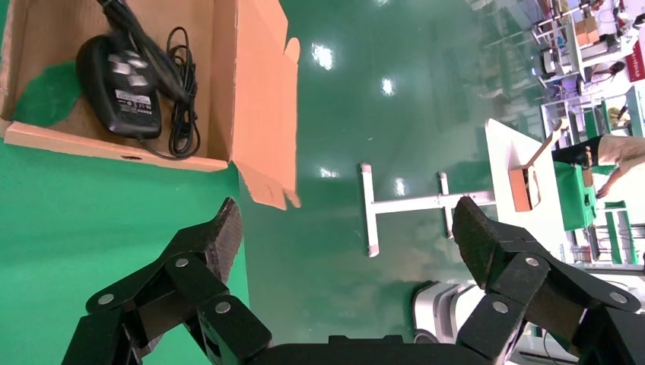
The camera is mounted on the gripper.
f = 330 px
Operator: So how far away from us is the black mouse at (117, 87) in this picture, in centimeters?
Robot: Around 31.5cm.
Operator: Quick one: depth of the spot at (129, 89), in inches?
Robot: The depth is 12.7in.
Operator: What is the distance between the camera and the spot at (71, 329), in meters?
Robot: Roughly 0.294m from the viewpoint.
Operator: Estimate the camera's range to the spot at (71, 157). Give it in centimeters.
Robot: About 30.8cm.
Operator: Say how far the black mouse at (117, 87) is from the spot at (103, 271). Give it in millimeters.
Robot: Roughly 178mm.
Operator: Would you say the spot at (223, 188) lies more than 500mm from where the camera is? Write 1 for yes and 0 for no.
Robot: 0
